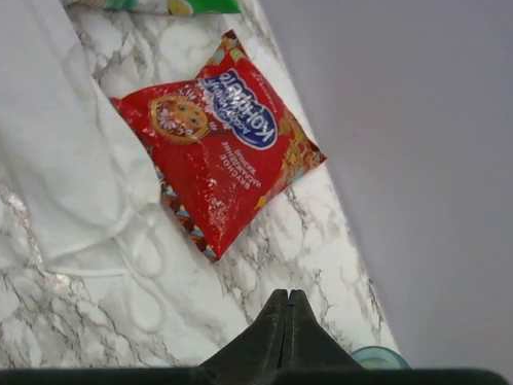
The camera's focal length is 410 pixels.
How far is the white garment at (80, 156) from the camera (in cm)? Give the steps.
Physical size ~ 12.8 cm
Opposite edges: (15, 182), (134, 136)
Apparent size = sqrt((134 - 15)**2 + (182 - 136)**2) = 128 px
Depth = focal length * physical size / apparent size = 410 * 12.8 / 128 = 41.0 cm
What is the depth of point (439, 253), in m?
0.53
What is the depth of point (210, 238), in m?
0.47
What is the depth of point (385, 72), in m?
0.50
